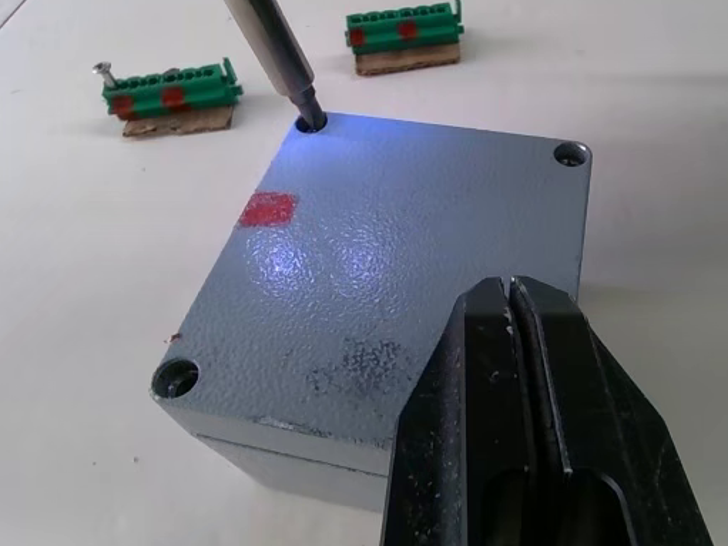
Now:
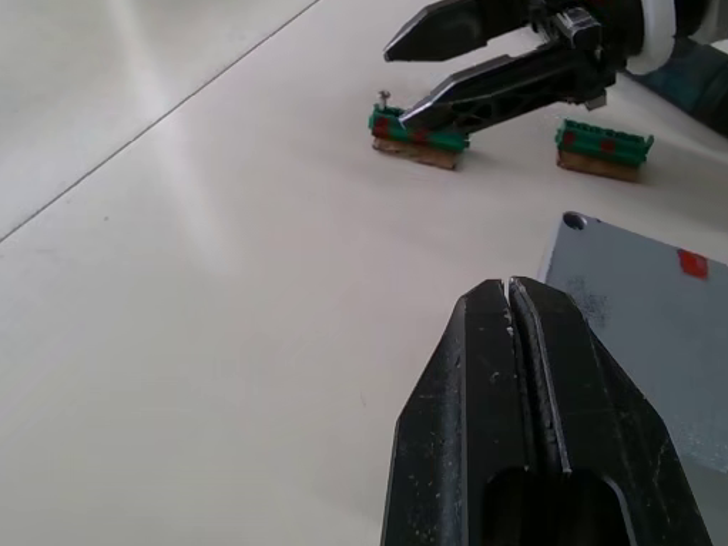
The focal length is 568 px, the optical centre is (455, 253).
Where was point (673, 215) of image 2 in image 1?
[507, 86]
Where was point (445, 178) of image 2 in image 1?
[220, 140]
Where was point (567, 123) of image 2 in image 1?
[351, 19]
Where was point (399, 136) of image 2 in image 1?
[149, 110]
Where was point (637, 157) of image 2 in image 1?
[450, 30]
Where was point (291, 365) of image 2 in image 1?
[42, 445]
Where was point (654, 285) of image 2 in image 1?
[398, 204]
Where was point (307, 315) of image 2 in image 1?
[58, 374]
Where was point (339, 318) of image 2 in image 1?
[101, 362]
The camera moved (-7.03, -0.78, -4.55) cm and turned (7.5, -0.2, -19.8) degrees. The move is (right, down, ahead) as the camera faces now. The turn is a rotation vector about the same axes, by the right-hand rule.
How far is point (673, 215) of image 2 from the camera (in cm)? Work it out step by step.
Match in image 1: (507, 86)
Lens distortion: small
With the camera's turn undone = (507, 86) rotated by (-7.5, 0.2, 19.8) degrees = (547, 190)
Parallax in x = 547 − 673 = -126 px
Pixels from centre = 547 − 455 = 92 px
Depth = (focal length × move right − pixels from centre × move ahead) ÷ parallax = (568 × (-7.03) − 92 × (-4.55)) ÷ (-126) = (-3993.04 − (-418.6)) ÷ (-126) = -3574.44 ÷ (-126) = 28.4 cm
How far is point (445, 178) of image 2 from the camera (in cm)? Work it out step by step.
Match in image 1: (220, 140)
Lens distortion: small
With the camera's turn undone = (220, 140) rotated by (-7.5, 0.2, 19.8) degrees = (266, 144)
Parallax in x = 266 − 445 = -179 px
Pixels from centre = 266 − 455 = -189 px
Depth = (focal length × move right − pixels from centre × move ahead) ÷ parallax = (568 × (-7.03) − (-189) × (-4.55)) ÷ (-179) = (-3993.04 − 859.95) ÷ (-179) = -4852.99 ÷ (-179) = 27.1 cm
